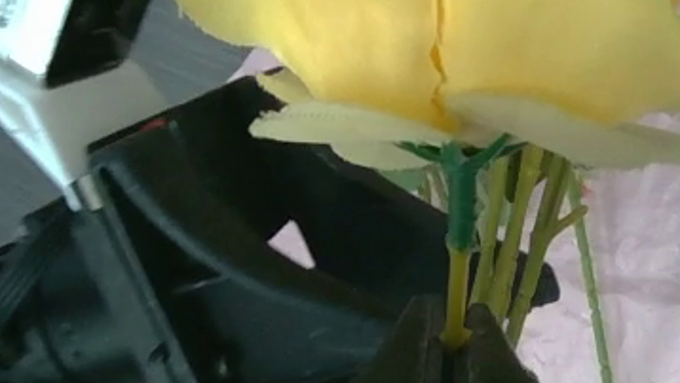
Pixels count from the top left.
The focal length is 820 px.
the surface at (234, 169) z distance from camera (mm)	260
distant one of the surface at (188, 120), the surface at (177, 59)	surface at (177, 59)
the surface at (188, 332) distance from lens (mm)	213
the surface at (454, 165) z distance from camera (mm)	107
